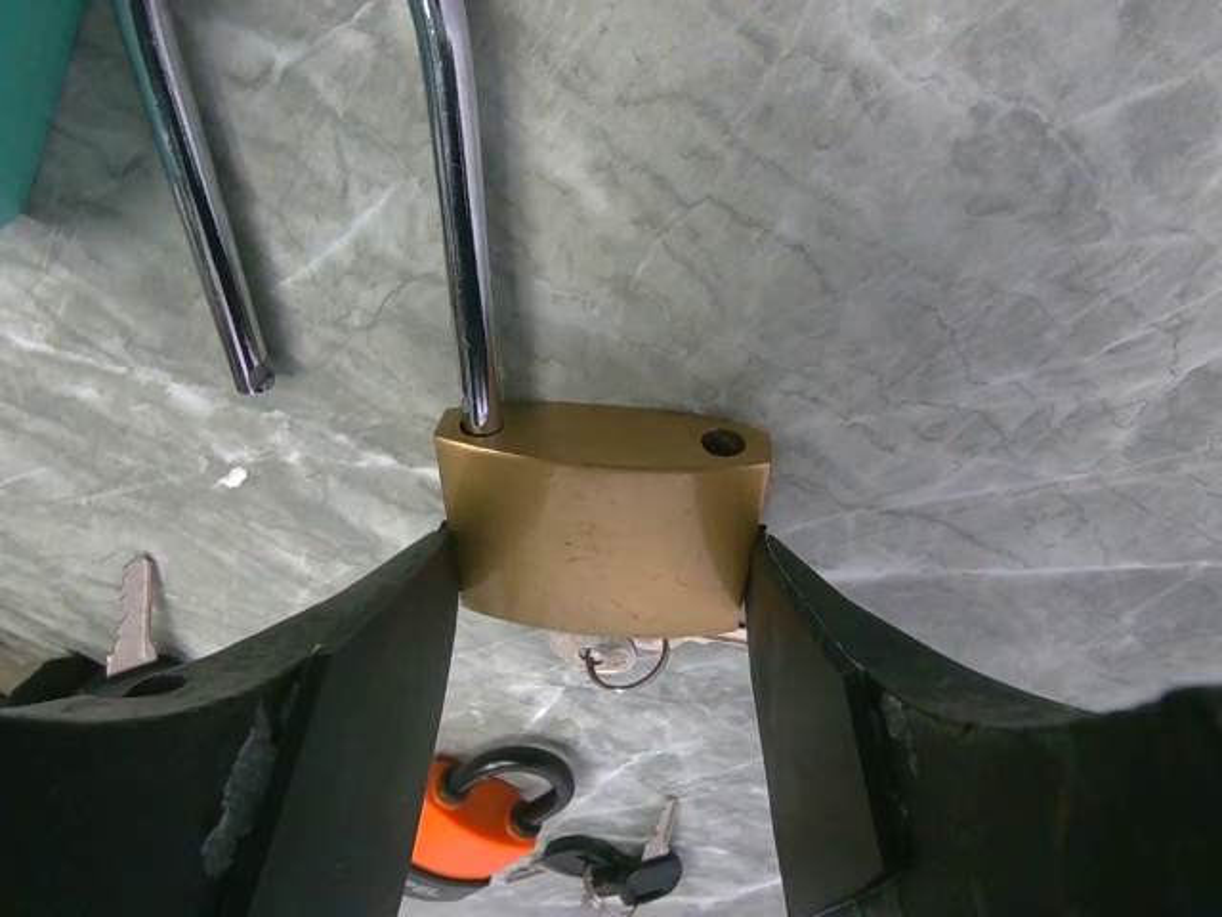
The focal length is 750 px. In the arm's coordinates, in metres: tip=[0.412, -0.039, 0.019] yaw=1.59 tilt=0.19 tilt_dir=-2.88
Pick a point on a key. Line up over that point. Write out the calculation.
Key: pixel (652, 879)
Where the gripper would land: (598, 547)
Gap right in the image ≈ 0.014 m
Gap up in the image ≈ -0.157 m
Image right, in the arm's axes = (cos(yaw), sin(yaw)) = (cos(1.59), sin(1.59)) = (-0.019, 1.000)
Image up, in the arm's axes = (-sin(yaw), cos(yaw)) = (-1.000, -0.019)
Move = gap right × image right + gap up × image up = 0.014 × (-0.019, 1.000) + (-0.157) × (-1.000, -0.019) = (0.157, 0.017) m
New position = tip + move = (0.412, -0.039) + (0.157, 0.017) = (0.569, -0.022) m
Distance to move = √(0.157² + 0.017²) = 0.158 m
Lined up before moving (within 0.02 m)? 0.158 ≥ 0.02, so no
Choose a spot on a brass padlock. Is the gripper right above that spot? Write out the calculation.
Brass padlock: pixel (604, 520)
Where the gripper would land: (598, 547)
Gap right in the image ≈ 0.002 m
Gap up in the image ≈ 0.021 m
Image right, in the arm's axes = (cos(yaw), sin(yaw)) = (cos(1.59), sin(1.59)) = (-0.019, 1.000)
Image up, in the arm's axes = (-sin(yaw), cos(yaw)) = (-1.000, -0.019)
Move = gap right × image right + gap up × image up = 0.002 × (-0.019, 1.000) + 0.021 × (-1.000, -0.019) = (-0.021, 0.002) m
New position = tip + move = (0.412, -0.039) + (-0.021, 0.002) = (0.391, -0.037) m
Distance to move = √((-0.021)² + 0.002²) = 0.021 m
Lined up (within 0.02 m)? 0.021 ≥ 0.02, so no
